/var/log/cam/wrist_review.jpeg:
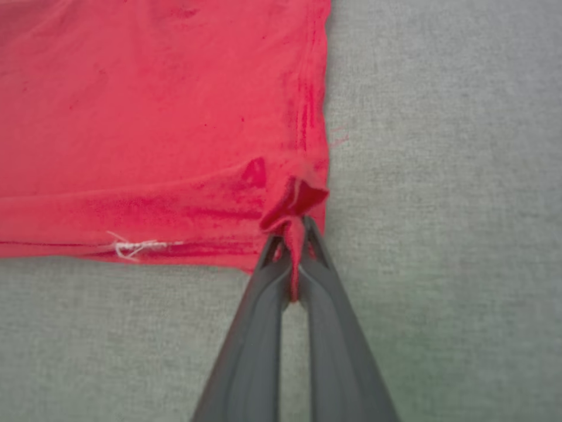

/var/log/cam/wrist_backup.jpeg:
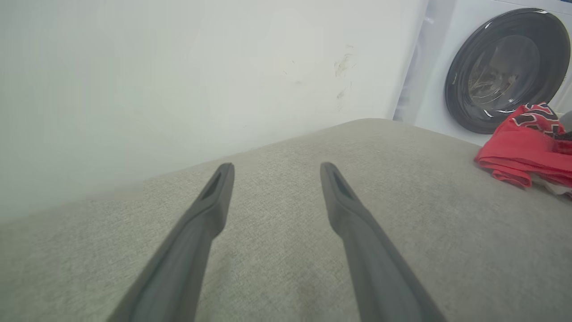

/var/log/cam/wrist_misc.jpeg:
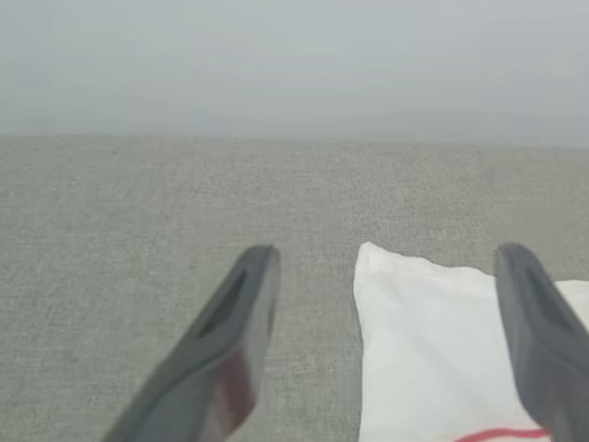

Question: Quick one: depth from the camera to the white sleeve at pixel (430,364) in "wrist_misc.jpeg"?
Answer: 245 millimeters

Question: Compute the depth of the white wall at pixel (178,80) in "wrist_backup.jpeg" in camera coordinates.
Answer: 382 millimeters

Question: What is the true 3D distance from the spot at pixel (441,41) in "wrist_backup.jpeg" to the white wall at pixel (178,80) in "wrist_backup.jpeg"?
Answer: 847 millimeters

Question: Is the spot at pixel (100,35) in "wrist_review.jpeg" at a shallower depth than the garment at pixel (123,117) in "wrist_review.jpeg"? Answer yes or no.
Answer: no

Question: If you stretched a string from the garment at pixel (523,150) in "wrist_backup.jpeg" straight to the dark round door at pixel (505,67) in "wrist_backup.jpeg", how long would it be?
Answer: 708 millimeters

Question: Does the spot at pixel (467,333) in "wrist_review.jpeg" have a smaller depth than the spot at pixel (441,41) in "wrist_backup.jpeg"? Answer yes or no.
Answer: yes

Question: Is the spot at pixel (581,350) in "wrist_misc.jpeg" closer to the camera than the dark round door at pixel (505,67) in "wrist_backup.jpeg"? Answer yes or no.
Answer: yes

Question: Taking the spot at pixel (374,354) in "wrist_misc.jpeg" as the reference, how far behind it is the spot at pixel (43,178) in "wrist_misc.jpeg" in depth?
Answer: 135 millimeters

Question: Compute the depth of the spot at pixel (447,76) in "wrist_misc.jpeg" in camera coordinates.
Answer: 541 millimeters

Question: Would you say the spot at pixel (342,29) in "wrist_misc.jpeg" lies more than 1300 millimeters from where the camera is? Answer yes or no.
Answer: no

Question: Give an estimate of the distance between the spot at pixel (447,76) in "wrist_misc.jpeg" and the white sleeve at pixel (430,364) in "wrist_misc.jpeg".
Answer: 377 millimeters

